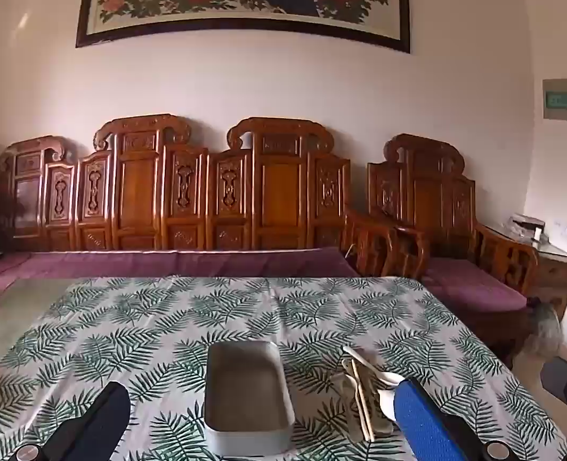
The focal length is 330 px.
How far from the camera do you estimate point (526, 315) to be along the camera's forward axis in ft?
3.93

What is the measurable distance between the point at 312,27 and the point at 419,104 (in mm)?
713

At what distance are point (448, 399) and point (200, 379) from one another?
453 mm

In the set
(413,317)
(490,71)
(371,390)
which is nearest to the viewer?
(371,390)

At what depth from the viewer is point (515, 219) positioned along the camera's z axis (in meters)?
1.75

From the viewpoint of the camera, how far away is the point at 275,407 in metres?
0.46

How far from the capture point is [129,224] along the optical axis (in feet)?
4.97

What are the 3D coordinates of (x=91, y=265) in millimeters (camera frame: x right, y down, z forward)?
(-850, 124, 1275)

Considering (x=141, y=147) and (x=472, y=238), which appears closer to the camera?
(x=141, y=147)

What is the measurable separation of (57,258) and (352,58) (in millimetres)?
1820

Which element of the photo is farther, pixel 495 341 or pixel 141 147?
pixel 141 147

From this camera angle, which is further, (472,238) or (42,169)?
(472,238)

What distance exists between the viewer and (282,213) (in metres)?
1.61

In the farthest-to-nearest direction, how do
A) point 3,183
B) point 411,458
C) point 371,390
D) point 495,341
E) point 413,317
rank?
point 3,183
point 495,341
point 413,317
point 371,390
point 411,458

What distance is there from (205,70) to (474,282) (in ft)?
5.39

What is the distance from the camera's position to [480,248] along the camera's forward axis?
163.9cm

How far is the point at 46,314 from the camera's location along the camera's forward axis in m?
0.66

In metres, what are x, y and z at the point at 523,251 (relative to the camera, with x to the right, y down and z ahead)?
(1.195, 0.042, 1.315)

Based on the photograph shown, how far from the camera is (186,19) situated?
141.6 centimetres

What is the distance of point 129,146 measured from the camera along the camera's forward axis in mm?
1507

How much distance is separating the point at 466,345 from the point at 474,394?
0.621ft

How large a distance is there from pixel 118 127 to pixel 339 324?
1.45 metres

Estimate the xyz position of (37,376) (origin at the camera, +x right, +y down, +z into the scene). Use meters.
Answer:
(-0.464, 0.252, 0.440)
